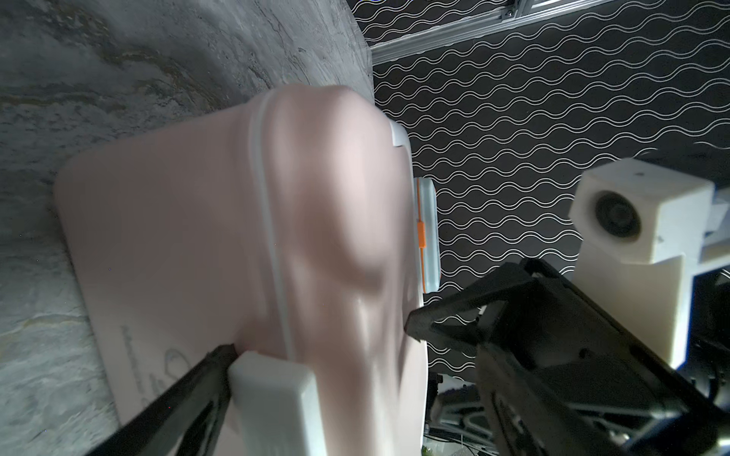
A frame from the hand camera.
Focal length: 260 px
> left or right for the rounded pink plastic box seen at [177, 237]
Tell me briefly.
Left for the rounded pink plastic box seen at [177, 237].
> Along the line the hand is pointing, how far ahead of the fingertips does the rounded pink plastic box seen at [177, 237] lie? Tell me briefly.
It's 21 millimeters.
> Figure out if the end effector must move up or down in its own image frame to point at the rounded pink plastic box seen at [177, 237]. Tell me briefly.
I'd say up.
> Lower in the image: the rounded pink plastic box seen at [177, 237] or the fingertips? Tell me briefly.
The fingertips are lower in the image.
